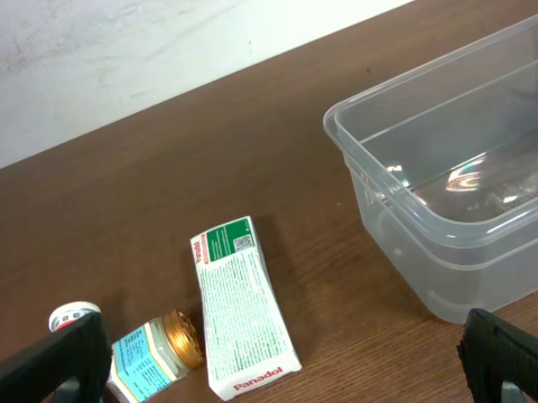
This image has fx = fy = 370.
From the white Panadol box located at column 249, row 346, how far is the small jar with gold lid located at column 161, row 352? Around 2.0 inches
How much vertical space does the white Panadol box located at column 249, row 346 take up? Around 1.2 inches
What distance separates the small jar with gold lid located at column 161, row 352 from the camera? Around 8.2 inches
